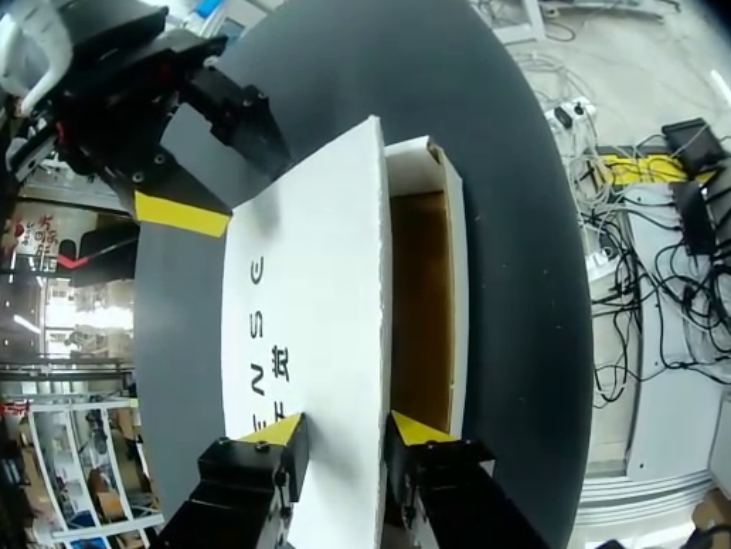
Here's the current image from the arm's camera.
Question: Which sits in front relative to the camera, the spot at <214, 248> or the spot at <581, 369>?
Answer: the spot at <581, 369>

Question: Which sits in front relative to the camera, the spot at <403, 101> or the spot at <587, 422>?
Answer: the spot at <587, 422>

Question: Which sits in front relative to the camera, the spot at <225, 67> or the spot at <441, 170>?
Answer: the spot at <441, 170>

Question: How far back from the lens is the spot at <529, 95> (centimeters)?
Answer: 13.0 cm

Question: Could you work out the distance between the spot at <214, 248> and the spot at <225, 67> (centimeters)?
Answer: 39.1 cm

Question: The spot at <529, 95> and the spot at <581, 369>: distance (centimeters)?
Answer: 14.7 cm

